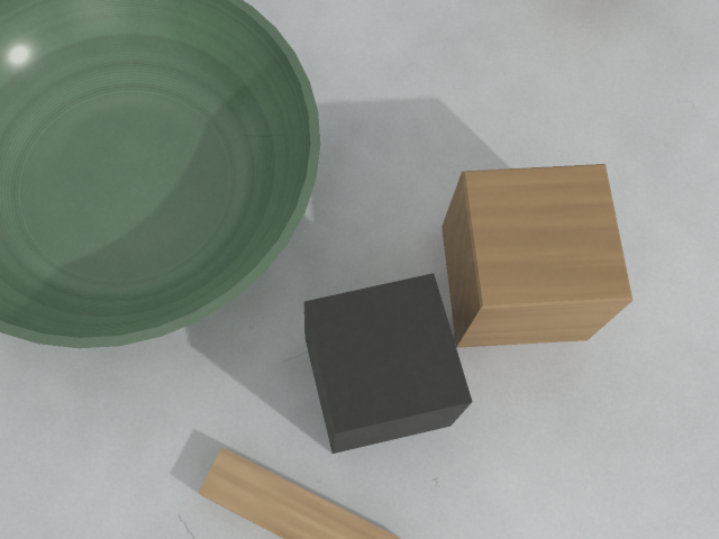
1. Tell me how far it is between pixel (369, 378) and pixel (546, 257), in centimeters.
approximately 5.9 cm
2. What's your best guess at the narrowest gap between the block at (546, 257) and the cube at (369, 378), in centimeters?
approximately 0.8 cm
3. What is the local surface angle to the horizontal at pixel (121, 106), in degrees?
approximately 0°
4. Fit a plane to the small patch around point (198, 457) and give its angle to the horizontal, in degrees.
approximately 0°
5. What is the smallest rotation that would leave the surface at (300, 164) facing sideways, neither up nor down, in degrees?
approximately 28°
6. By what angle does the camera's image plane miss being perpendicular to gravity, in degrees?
approximately 21°
